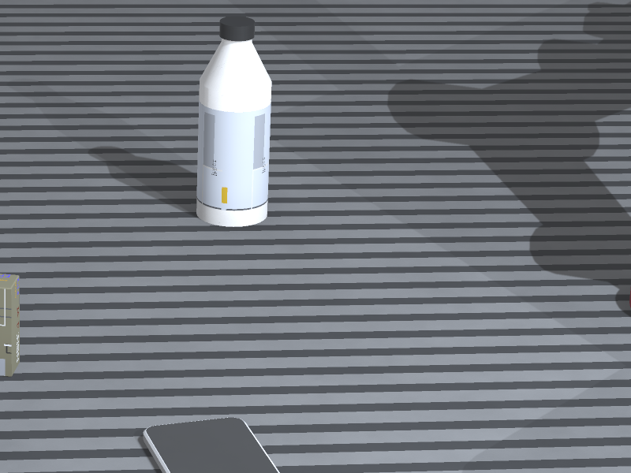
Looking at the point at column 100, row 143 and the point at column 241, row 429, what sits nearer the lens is the point at column 241, row 429.
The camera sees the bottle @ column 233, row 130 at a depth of 2.22 m.
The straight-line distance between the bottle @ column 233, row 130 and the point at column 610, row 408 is 0.46 m.
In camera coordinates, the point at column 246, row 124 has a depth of 2.22 m.
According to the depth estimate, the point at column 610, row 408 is 1.94 m from the camera.
